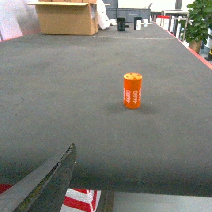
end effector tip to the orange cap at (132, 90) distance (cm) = 34.3
